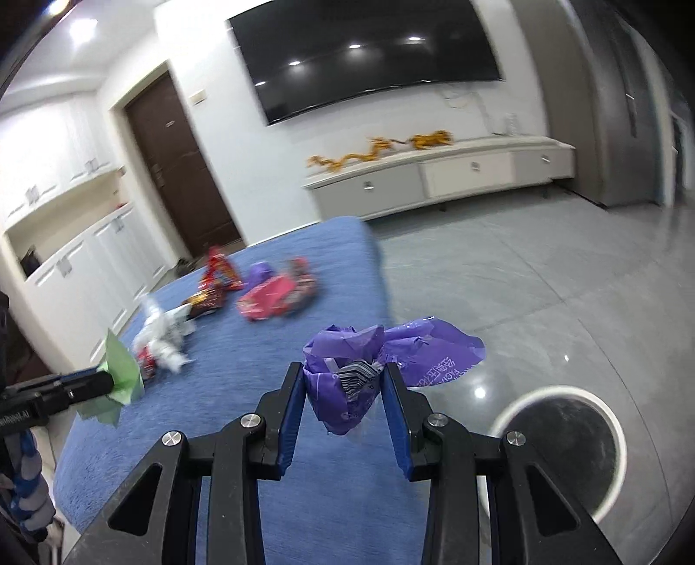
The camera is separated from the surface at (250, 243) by 182.3 cm.
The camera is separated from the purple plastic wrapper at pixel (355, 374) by 10.7 cm.
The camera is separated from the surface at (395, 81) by 113.7 cm.
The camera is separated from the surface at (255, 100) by 121.8 cm.
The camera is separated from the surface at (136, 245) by 184.6 cm.
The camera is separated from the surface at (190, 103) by 115.8 cm.
